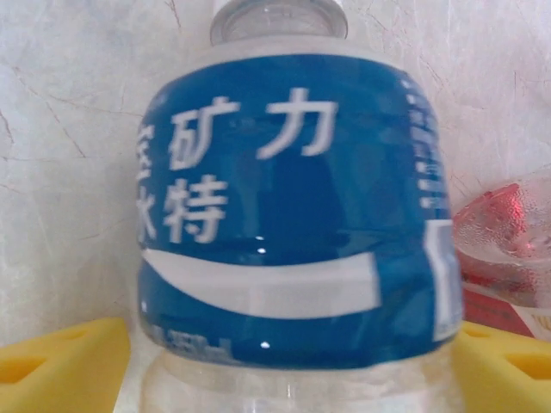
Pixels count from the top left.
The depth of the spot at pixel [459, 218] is 124 mm.
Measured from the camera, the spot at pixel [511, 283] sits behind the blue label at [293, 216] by 29 mm.
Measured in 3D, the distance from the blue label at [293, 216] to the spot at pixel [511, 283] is 66 mm.
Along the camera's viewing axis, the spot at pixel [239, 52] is 68 mm out.
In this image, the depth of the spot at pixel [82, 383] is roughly 71 mm.
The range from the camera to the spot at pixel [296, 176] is 57 mm.
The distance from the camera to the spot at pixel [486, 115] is 132 mm.
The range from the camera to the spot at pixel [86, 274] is 94 mm.
